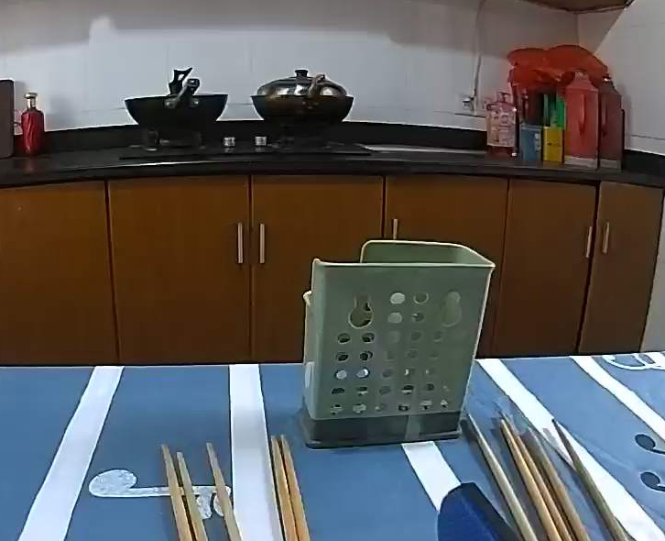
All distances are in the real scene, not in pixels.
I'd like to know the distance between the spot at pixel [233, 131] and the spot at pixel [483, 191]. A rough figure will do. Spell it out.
eighty centimetres
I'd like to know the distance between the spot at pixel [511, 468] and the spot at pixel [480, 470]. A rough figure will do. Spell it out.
three centimetres
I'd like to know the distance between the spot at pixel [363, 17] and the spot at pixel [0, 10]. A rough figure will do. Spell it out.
one hundred thirty-two centimetres
